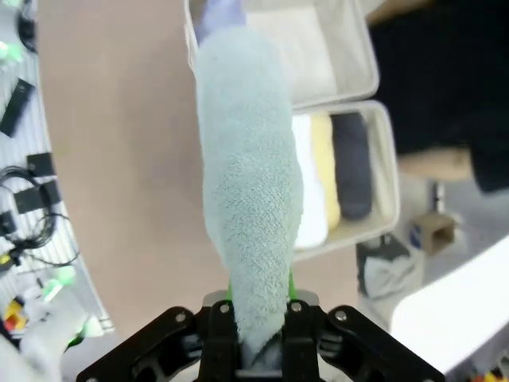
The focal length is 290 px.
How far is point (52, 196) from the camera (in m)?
0.609
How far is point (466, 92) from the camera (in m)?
0.374
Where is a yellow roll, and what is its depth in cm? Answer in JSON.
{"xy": [326, 134], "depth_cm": 48.8}
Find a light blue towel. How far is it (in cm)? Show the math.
Position in the image: (251, 173)
Opposite edges: (204, 197), (301, 191)
Apparent size = √((301 − 204)² + (197 − 191)²) = 97 px
Actual size ≈ 4.5 cm
Distance from the camera = focal length × actual size / apparent size = 290 × 4.5 / 97 = 13.5 cm
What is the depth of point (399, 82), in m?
0.524
